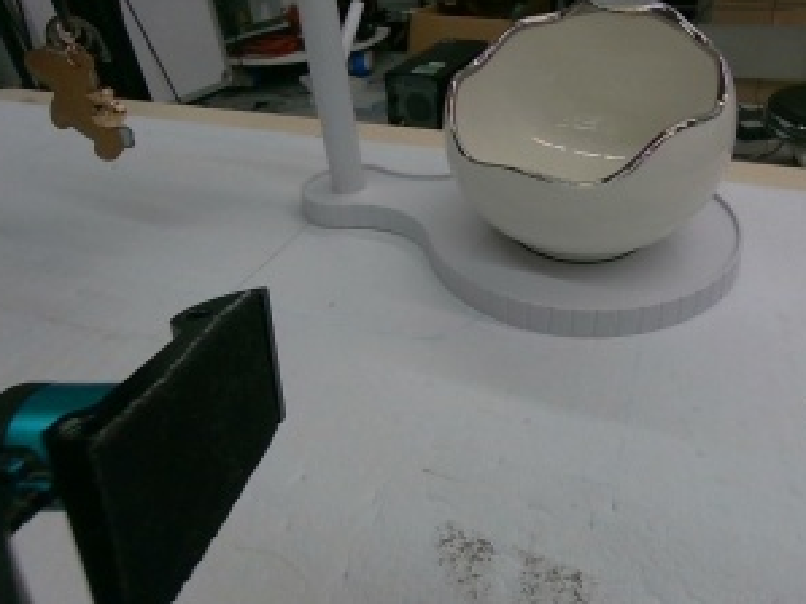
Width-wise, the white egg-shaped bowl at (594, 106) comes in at 5.0 inches.
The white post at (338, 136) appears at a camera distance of 13.2 inches.
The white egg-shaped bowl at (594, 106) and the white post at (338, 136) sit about 5.7 inches from each other.
